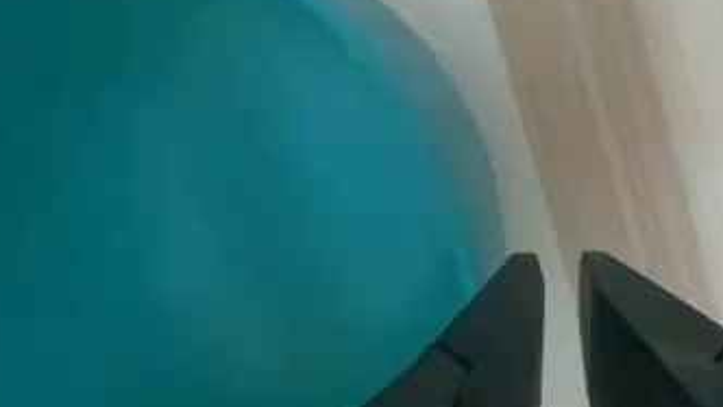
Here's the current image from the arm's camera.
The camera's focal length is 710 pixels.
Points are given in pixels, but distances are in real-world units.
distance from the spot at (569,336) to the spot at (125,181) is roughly 128 millimetres
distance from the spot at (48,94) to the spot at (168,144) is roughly 30 millimetres
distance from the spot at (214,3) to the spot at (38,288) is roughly 86 millimetres
